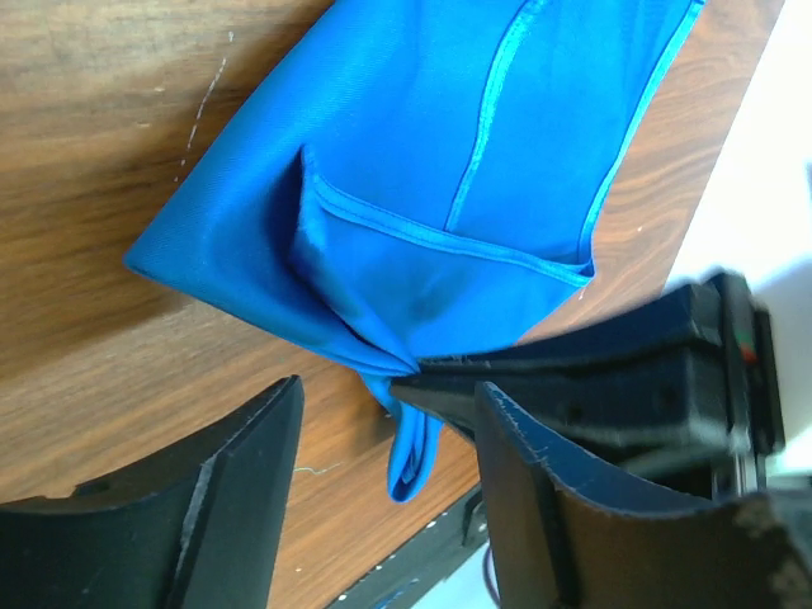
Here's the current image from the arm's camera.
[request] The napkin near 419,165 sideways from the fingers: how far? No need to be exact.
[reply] right by 1 cm
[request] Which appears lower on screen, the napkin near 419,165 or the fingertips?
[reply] the fingertips
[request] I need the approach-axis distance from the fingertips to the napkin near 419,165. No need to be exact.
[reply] about 10 cm
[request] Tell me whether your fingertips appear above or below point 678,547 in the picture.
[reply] above
